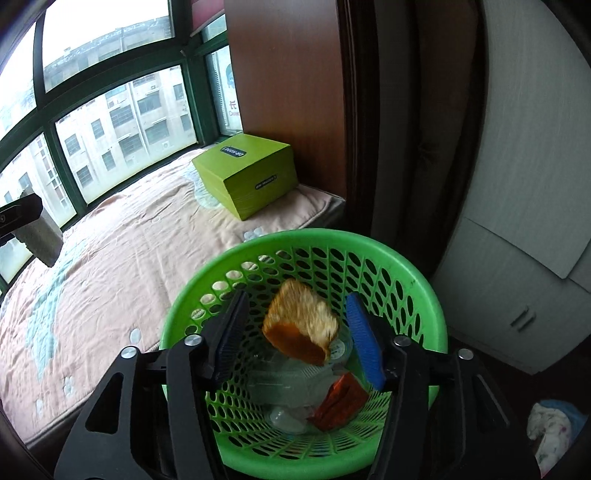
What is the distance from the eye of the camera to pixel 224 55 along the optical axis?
0.621 meters

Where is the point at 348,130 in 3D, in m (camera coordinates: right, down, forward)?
(0.081, -0.172, 0.326)

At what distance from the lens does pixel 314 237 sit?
0.283 metres

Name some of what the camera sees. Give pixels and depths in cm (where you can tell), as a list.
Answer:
- orange-red wrapper (342,404): 25.8 cm
- foam (41,240)
- orange peel (301,327)
- grey cabinet (525,229)

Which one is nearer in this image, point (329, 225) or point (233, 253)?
point (233, 253)

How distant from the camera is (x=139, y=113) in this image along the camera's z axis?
0.628 metres

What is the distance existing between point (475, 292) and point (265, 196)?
2.130 ft

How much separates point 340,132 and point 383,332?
0.331 meters

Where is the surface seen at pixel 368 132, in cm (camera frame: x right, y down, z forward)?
(12.1, -18.1, 34.6)

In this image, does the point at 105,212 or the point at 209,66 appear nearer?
the point at 105,212

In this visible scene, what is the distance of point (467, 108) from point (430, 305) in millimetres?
522

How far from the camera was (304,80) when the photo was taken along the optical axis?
1.026ft

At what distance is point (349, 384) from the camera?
272mm

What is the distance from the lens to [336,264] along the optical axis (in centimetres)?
29.5

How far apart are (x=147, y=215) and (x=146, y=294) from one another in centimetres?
27.8

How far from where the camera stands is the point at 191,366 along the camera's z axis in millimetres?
61

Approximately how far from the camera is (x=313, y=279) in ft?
1.051
